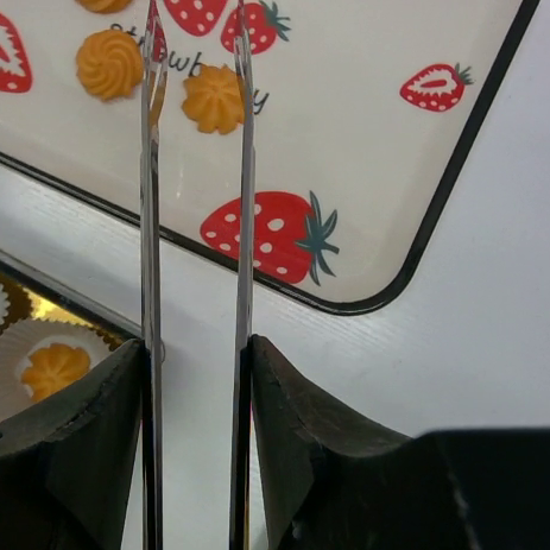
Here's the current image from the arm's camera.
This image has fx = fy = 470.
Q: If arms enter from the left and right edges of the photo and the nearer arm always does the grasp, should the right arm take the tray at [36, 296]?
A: no
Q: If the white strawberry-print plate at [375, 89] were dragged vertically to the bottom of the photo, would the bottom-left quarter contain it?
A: no
